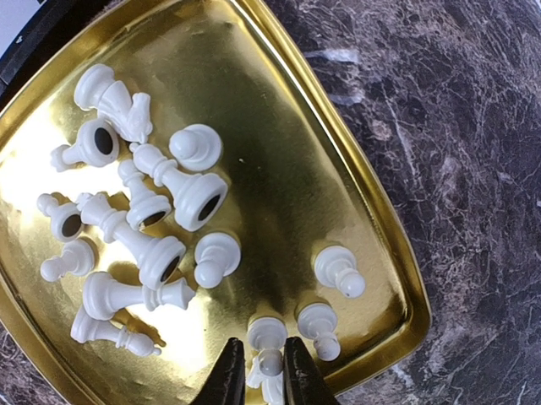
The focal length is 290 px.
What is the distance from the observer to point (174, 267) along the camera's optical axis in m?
0.096

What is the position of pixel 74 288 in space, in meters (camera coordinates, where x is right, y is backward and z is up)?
(-0.082, -0.105, -0.037)

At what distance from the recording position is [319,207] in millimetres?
101

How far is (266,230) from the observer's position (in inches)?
4.01

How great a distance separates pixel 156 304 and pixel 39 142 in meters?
0.083

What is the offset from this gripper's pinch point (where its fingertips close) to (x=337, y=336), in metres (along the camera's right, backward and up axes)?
(0.031, -0.016, -0.004)

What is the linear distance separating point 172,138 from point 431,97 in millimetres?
99

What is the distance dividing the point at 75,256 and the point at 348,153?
0.357ft

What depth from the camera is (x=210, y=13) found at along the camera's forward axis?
8.9 cm

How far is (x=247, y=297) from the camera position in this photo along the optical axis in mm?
105

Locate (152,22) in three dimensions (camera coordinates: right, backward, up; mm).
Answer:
(-41, -88, 67)

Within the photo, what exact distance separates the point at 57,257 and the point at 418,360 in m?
0.169

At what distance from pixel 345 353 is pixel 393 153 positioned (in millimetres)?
87

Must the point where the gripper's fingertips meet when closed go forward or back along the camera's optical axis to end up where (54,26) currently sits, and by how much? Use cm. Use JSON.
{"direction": "back", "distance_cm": 1.7}

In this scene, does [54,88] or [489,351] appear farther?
[489,351]

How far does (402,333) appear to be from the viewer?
0.108m

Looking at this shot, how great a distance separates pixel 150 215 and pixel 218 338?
2.27 inches

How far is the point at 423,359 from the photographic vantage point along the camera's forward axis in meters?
0.118

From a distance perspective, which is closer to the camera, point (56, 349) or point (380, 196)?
point (380, 196)

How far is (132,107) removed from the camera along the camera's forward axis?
3.44 inches

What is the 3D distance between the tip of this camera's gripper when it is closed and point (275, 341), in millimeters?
6

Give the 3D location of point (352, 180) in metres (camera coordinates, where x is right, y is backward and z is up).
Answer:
(0.032, -0.100, 0.008)

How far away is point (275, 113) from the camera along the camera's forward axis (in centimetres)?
9.6

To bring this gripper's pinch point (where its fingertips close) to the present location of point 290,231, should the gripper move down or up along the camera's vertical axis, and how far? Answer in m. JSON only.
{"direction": "up", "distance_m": 0.042}
